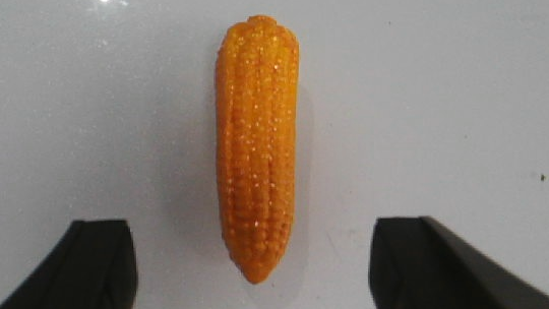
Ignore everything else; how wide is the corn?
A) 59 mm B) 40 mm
B) 40 mm
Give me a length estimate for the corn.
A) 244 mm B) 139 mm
B) 139 mm
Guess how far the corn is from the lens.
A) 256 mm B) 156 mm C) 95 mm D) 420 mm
A) 256 mm
